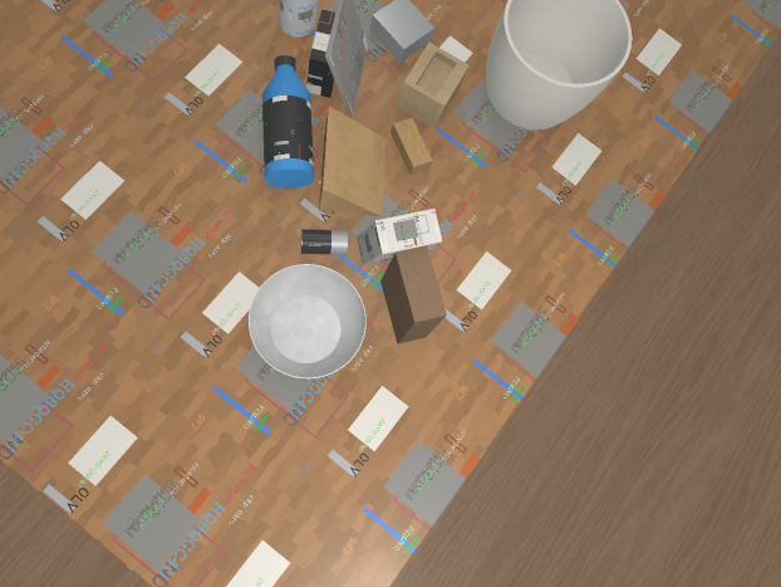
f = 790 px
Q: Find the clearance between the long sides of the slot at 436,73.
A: 3.3 cm
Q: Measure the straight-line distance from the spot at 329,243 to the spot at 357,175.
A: 10.3 cm
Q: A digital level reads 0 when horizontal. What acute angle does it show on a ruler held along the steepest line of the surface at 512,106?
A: 81 degrees
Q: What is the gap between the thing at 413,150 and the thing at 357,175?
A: 1.0 cm
